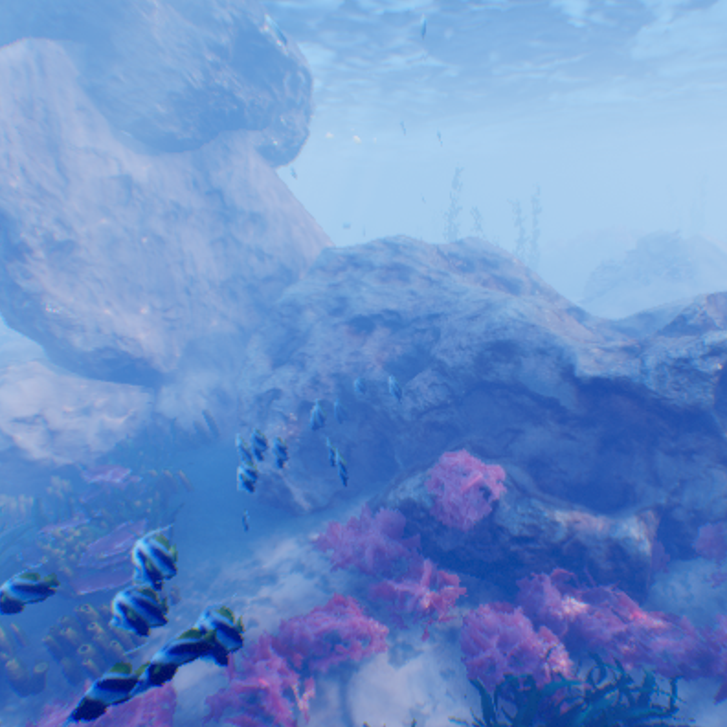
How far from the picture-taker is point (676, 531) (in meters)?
8.90

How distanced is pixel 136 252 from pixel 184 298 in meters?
1.58

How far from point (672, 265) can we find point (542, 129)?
28347mm

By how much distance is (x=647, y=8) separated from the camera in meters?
19.6

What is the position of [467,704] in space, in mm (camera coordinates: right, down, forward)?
(1351, 4314, 7243)

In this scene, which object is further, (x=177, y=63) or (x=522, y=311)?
(x=177, y=63)

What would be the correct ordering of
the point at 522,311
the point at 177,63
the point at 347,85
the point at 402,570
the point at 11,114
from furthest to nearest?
the point at 347,85 → the point at 177,63 → the point at 11,114 → the point at 522,311 → the point at 402,570

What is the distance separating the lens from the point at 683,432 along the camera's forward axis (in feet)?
29.9

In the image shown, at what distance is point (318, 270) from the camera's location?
15.5m

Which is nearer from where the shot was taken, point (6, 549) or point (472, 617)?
point (472, 617)

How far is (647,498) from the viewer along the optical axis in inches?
355

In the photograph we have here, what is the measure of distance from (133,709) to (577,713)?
217 inches

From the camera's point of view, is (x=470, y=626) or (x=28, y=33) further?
(x=28, y=33)

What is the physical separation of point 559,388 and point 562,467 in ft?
4.66

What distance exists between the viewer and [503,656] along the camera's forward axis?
748 centimetres

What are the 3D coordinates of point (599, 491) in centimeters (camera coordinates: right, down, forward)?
(425, 229, 995)

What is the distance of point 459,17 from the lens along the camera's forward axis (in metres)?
20.5

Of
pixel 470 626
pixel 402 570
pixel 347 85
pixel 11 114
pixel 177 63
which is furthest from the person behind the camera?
pixel 347 85

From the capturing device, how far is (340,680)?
7728 millimetres

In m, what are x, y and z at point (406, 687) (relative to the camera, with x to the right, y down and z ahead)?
(0.61, 4.21, 7.54)

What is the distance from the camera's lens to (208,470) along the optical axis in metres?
12.8

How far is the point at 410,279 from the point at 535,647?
29.8 ft

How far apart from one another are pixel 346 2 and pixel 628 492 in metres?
17.4
